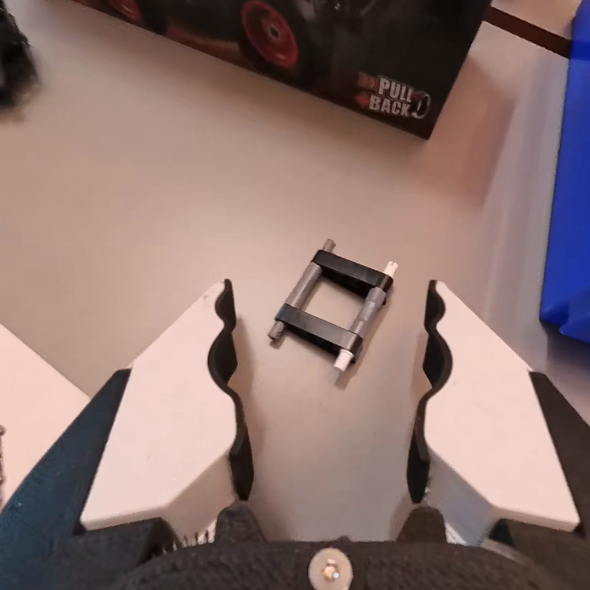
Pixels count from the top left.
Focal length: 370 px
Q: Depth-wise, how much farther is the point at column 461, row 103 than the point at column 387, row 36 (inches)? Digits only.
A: 2.0
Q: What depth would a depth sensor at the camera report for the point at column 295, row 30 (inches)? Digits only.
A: 7.8
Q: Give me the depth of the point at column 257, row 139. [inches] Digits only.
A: 8.4
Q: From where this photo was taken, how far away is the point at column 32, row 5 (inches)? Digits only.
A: 9.8
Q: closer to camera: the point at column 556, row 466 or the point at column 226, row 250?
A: point at column 556, row 466
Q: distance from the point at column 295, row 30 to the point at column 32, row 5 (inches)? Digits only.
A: 6.6
